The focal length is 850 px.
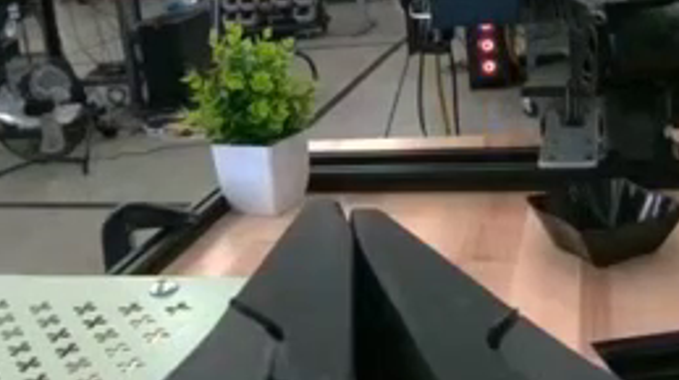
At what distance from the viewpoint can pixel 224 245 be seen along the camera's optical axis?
63.4 centimetres

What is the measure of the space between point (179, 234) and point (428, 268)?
58.7 cm

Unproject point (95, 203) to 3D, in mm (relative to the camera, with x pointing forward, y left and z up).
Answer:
(3169, 922, -46)

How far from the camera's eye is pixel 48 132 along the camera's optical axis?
4.04 metres

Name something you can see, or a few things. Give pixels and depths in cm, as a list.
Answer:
- dark dish [606,224]: 57.5 cm

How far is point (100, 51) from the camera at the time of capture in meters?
4.75

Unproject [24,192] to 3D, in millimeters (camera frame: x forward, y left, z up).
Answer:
(3402, 1286, -9)

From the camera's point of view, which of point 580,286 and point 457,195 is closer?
point 580,286

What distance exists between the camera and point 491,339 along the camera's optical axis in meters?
0.07

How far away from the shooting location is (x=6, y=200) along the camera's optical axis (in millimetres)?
3312

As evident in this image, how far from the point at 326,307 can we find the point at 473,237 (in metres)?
0.51

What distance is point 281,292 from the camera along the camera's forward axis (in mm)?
80

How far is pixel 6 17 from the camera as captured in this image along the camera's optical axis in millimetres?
4103

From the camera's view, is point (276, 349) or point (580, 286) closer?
point (276, 349)

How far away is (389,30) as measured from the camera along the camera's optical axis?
4545 mm

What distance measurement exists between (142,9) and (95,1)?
0.28 metres

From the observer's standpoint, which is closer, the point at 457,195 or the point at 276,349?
the point at 276,349
